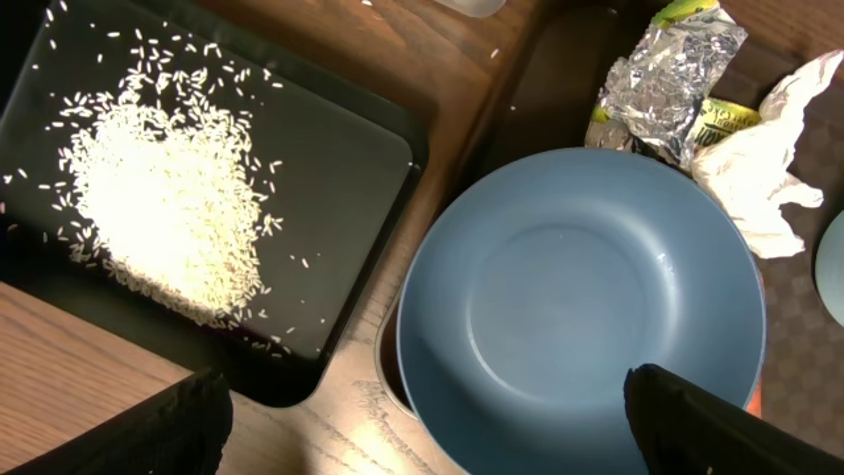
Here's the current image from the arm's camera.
Vertical direction in the photo, the blue plate at (584, 276) to the black tray at (347, 140): up.
Direction to move the gripper sideways, away from the blue plate at (584, 276): left.
If the robot picked up the blue plate at (584, 276), it would carry it to the black tray at (347, 140) by moving it to the left in the frame.
